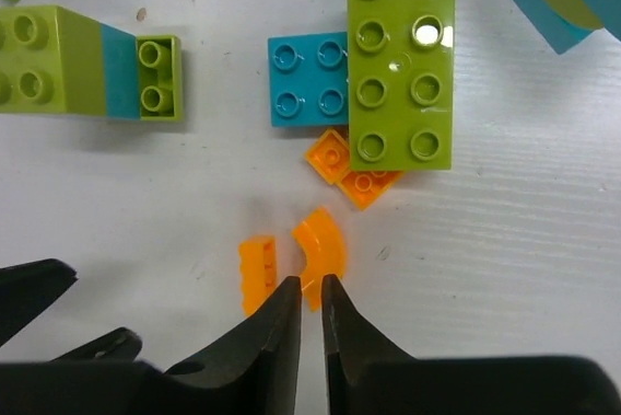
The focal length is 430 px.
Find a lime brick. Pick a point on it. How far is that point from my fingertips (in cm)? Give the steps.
Where the fingertips would meet: at (311, 284), depth ≈ 14.9 cm
Lime brick: at (401, 1), depth ≈ 12.4 cm
Forward = object depth - fingertip depth = 12.4 - 14.9 = -2.5 cm
Right of the fingertips ≈ 2.7 cm
Down from the fingertips ≈ -8.5 cm
Total distance = sqrt(forward^2 + right^2 + down^2) = sqrt((-2.5)^2 + 2.7^2 + (-8.5)^2) = 9.3 cm
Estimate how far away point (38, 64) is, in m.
0.13
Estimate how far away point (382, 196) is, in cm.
17.5
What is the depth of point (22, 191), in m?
0.21
